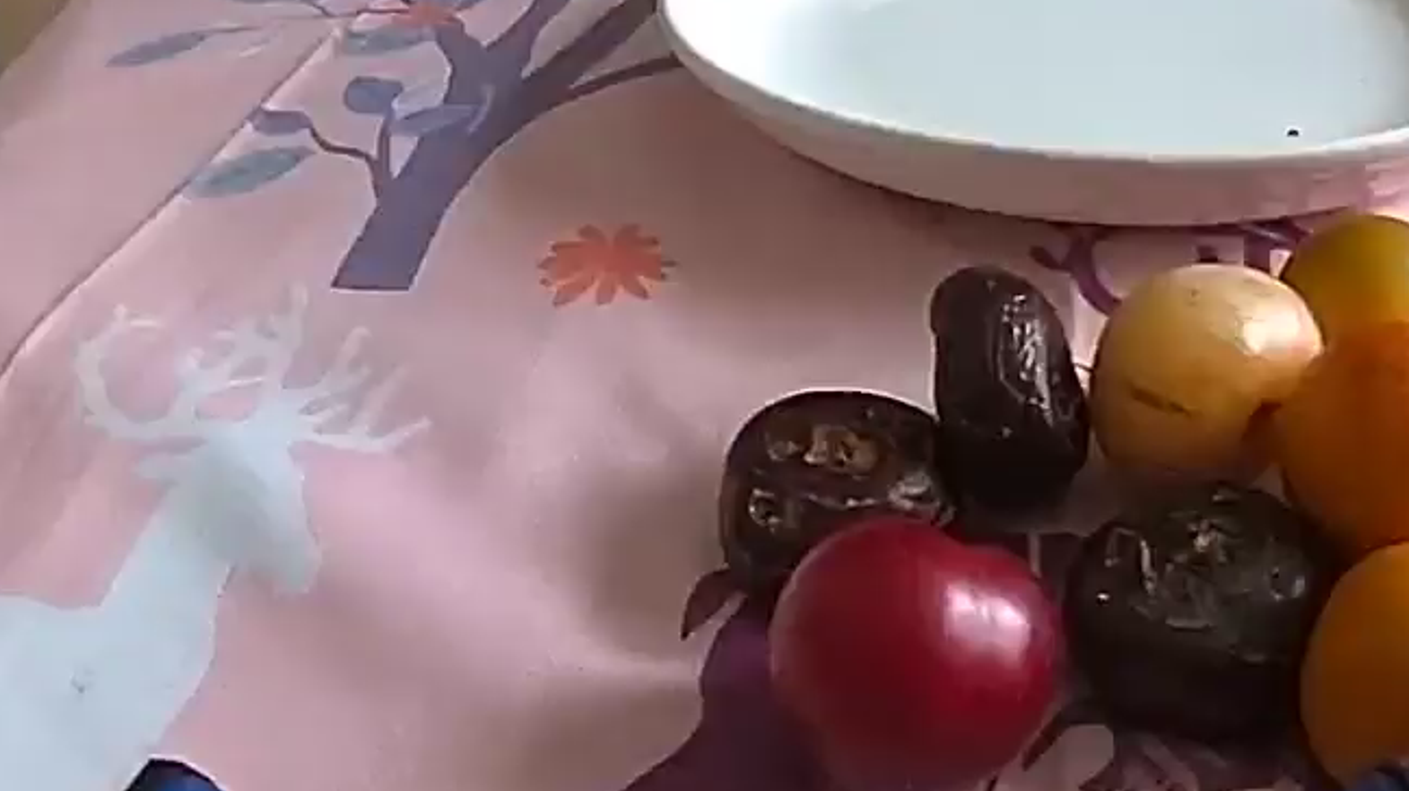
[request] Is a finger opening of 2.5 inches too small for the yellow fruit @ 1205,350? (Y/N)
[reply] N
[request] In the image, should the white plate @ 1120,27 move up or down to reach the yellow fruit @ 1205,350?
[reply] down
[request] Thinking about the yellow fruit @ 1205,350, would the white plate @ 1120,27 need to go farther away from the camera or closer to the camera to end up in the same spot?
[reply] closer
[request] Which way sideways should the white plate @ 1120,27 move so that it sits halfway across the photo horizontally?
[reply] left
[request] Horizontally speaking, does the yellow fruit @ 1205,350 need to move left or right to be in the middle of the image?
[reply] left
